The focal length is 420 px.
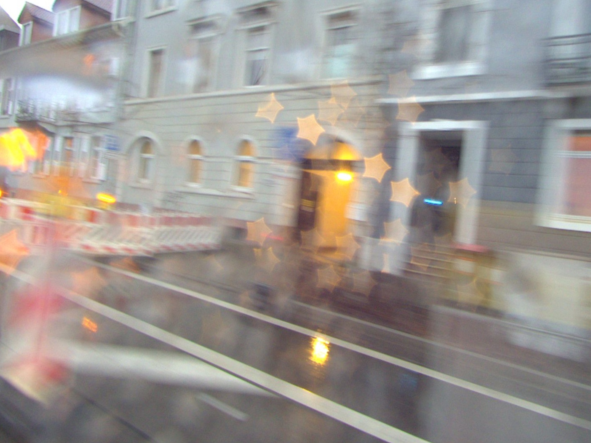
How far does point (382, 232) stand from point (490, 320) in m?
5.18

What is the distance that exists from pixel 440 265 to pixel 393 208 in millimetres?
1905

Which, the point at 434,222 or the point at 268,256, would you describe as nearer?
the point at 434,222

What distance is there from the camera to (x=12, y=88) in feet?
89.0

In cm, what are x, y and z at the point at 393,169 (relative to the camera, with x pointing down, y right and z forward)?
(-135, 268, 1114)

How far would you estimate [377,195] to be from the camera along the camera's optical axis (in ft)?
37.3

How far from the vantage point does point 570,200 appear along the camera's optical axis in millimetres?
8796

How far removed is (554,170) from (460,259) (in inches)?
109

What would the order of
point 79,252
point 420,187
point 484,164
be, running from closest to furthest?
point 79,252, point 484,164, point 420,187

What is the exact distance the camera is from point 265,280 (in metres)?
8.76

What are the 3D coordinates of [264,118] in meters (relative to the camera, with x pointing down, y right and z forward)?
(-3.32, -1.01, 14.08)

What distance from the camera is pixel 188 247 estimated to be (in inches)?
444

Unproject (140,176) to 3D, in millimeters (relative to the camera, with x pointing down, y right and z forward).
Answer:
(-1903, -6731, 18817)

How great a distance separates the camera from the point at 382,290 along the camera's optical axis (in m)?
6.56

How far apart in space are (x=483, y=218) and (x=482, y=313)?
394 cm

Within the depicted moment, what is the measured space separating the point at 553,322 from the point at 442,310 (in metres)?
1.82

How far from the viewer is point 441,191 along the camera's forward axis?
1169cm

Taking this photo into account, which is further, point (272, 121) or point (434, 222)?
point (272, 121)

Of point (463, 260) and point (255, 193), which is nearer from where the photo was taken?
point (463, 260)

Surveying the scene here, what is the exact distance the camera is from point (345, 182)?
1668 centimetres

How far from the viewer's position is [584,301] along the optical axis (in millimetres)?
5433

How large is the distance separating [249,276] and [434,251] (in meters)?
5.22

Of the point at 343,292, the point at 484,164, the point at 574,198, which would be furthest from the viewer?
the point at 484,164
